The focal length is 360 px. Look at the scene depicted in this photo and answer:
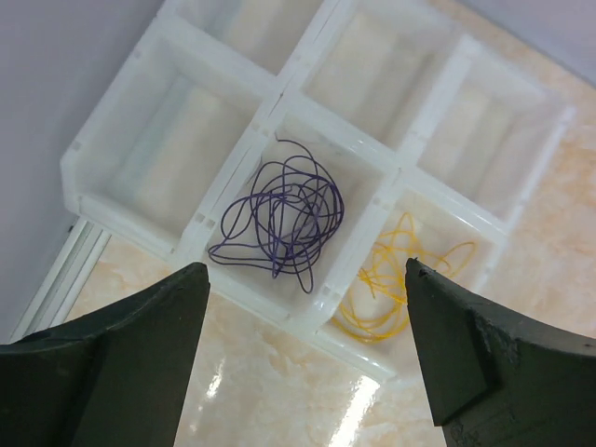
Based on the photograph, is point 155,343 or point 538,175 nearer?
point 155,343

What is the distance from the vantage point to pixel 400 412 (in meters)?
0.394

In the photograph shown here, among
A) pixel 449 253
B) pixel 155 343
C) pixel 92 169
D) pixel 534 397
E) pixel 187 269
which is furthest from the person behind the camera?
pixel 449 253

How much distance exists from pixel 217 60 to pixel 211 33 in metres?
0.103

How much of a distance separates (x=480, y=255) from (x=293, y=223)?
183 millimetres

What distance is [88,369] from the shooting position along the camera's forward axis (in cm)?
6.9

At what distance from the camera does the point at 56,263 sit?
0.347 metres

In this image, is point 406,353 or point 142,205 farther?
point 406,353

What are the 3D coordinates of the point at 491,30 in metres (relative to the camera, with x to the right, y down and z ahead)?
(0.220, -0.226, 0.420)

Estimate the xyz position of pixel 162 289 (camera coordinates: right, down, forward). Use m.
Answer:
(-0.043, 0.020, 0.110)

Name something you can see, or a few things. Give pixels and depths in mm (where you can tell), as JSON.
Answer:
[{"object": "yellow cable", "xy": [391, 289]}, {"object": "white divided tray", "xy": [279, 93], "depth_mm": 306}, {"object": "purple cable", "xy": [284, 219]}]

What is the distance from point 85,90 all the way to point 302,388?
13.61 inches

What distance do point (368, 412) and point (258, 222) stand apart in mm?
236

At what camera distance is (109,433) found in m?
0.078

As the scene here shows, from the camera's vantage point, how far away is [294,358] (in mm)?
381

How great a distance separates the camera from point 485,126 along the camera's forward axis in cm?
41.0

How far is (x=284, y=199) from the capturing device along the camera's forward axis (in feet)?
1.221

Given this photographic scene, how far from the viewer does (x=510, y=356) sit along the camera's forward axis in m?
0.071
